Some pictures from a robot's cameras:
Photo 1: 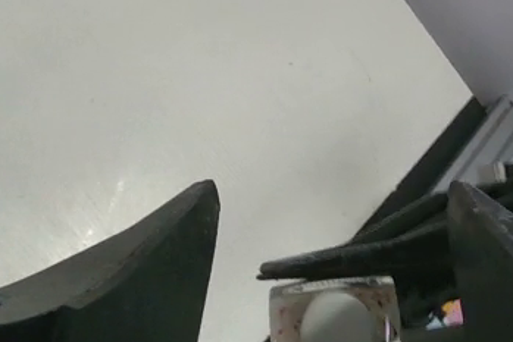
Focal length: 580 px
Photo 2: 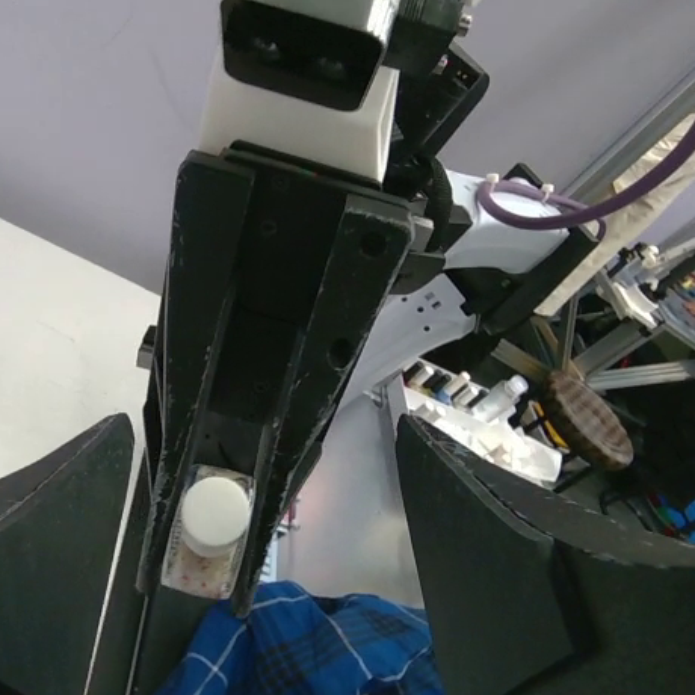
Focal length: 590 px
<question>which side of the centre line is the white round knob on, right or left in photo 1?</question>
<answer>right</answer>
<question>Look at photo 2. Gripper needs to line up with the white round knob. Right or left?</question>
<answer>left</answer>
